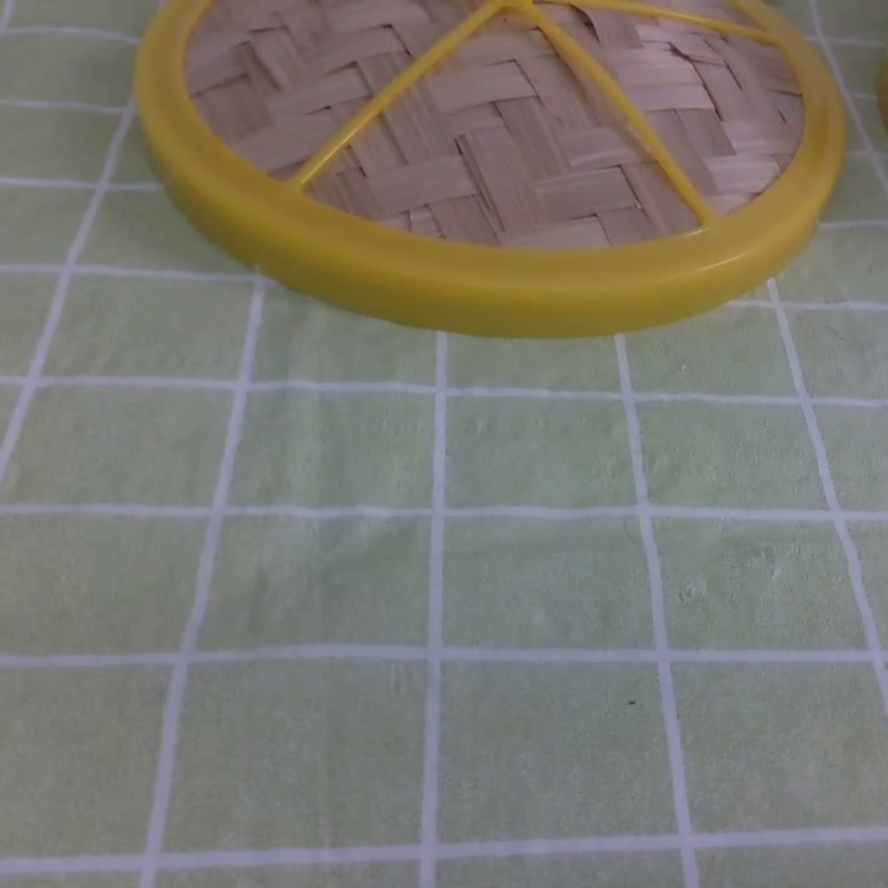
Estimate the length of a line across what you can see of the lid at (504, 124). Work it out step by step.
Actual size ~ 17.6 cm
Endpoints: (209, 124), (802, 124)
Apparent size = 802 - 209 = 593 px
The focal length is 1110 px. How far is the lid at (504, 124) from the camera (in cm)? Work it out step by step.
Distance from the camera = focal length * actual size / apparent size = 1110 * 17.6 / 593 = 32.9 cm
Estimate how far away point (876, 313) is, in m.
0.323
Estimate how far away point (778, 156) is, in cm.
33.8
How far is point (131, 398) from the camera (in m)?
0.263
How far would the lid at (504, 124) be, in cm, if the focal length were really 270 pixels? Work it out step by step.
Distance from the camera = focal length * actual size / apparent size = 270 * 17.6 / 593 = 8.0 cm
